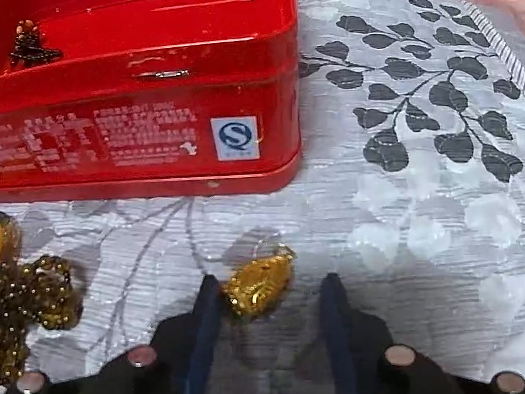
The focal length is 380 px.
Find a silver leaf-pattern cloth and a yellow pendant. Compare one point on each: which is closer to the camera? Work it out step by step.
Silver leaf-pattern cloth: pixel (471, 212), depth ≈ 13.9 cm
Yellow pendant: pixel (256, 287), depth ≈ 11.9 cm
Comparison: 11.9 < 13.9
Closer to the camera: yellow pendant
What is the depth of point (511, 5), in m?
0.47
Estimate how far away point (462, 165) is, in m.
0.15
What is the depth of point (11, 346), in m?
0.11
